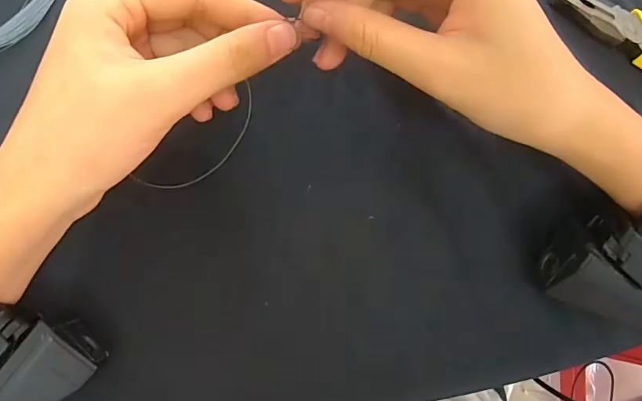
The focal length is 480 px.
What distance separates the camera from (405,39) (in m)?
0.16

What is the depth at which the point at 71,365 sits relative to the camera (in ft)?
0.51

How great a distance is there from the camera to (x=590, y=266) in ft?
0.56

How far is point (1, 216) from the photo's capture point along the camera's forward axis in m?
0.13

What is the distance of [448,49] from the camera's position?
0.15 m

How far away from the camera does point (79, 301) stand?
7.44 inches
